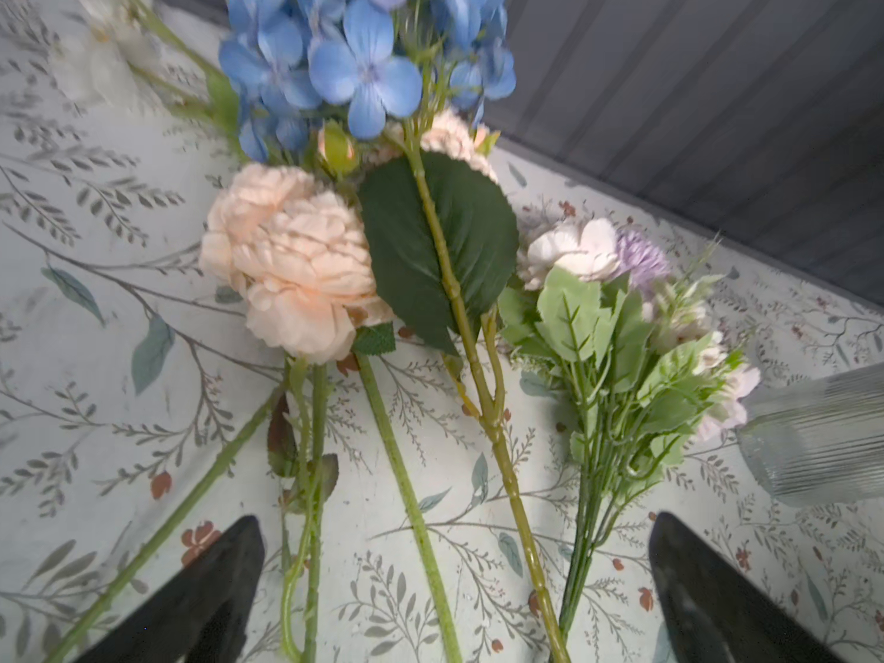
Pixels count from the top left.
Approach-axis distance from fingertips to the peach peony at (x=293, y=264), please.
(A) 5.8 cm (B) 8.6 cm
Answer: B
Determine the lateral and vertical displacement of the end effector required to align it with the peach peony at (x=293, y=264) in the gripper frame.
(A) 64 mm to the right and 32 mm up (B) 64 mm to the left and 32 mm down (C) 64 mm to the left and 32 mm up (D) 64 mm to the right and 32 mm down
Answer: C
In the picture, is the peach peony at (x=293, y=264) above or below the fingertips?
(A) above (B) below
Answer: A
